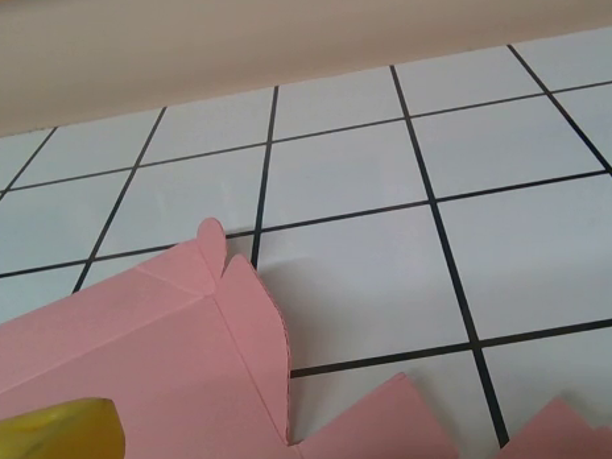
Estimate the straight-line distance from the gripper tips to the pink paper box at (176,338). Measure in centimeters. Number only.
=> 17.6
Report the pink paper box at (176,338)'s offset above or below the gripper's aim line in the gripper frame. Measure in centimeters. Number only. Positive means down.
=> 8.1
